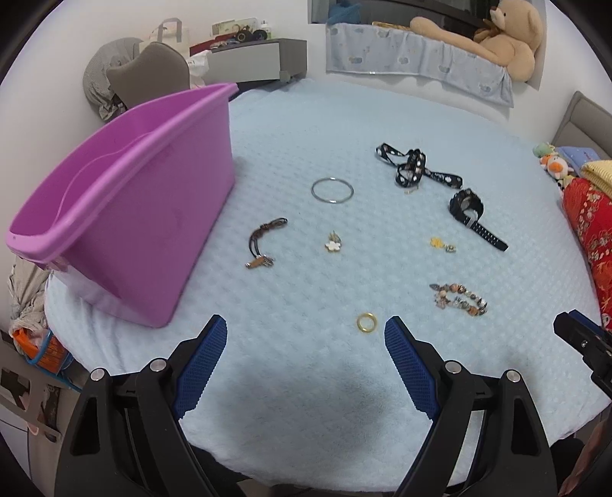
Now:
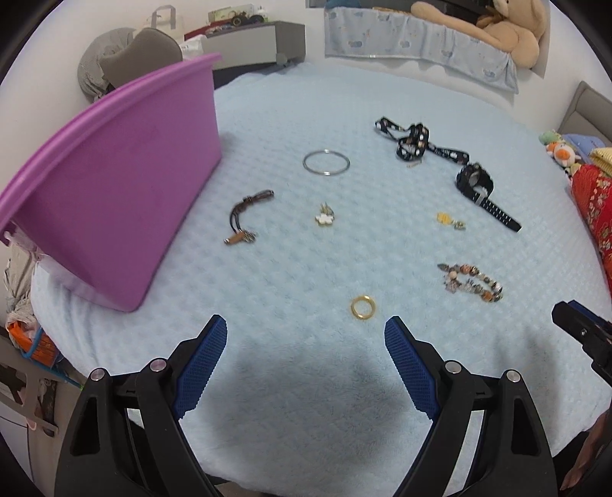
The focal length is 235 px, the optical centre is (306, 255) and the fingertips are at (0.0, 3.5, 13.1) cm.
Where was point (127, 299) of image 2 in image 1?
[156, 315]
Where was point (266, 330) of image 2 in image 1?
[287, 342]
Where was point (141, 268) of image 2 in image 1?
[171, 288]
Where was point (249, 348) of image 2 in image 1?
[274, 358]
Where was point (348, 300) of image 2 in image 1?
[354, 317]
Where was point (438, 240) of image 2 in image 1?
[431, 262]
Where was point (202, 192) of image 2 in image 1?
[220, 216]
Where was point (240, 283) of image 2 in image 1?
[263, 303]
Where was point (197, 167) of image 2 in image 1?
[216, 194]
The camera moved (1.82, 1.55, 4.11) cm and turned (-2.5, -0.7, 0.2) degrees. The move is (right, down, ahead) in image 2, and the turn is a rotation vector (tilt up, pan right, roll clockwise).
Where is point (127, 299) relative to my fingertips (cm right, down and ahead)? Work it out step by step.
Same point in image 1: (156, 315)
Lens distortion: too large to triangulate
Depth ≈ 18.0 cm
Right of the camera ≈ -17.8 cm
Down from the camera ≈ 4.3 cm
From the fingertips = (right, down, depth) − fingertips = (-17.8, 4.3, 18.0) − (0.0, 3.5, 13.1) = (-17.8, 0.8, 4.9) cm
Between the fingers? no
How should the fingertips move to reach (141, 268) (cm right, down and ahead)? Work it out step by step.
Same point in image 1: (171, 288)
Lens distortion: too large to triangulate
Depth ≈ 19.5 cm
Right of the camera ≈ -16.8 cm
Down from the camera ≈ 1.3 cm
From the fingertips = (right, down, depth) − fingertips = (-16.8, 1.3, 19.5) − (0.0, 3.5, 13.1) = (-16.8, -2.2, 6.4) cm
Between the fingers? no
